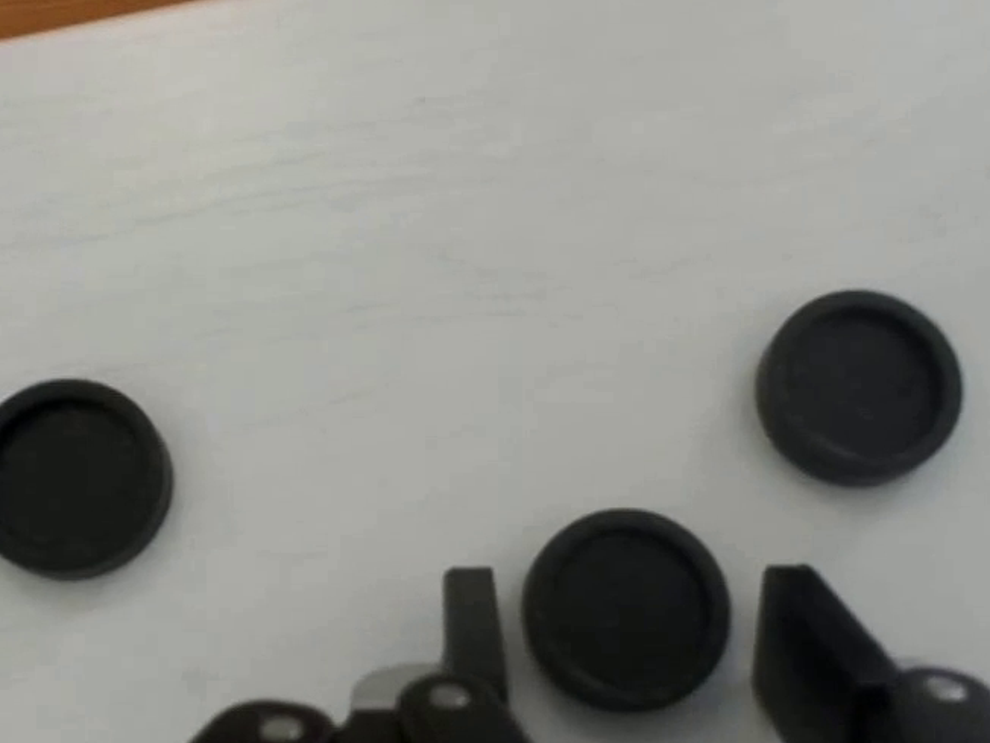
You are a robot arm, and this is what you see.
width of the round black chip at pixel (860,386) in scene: 3.0 cm
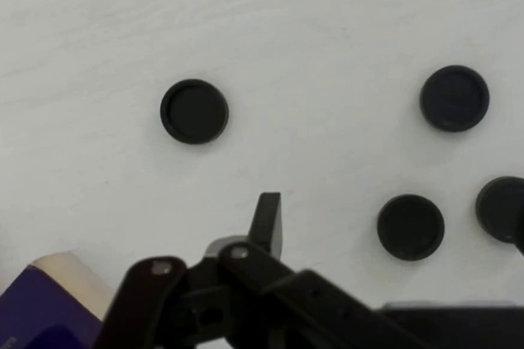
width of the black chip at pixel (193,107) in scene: 3.2 cm
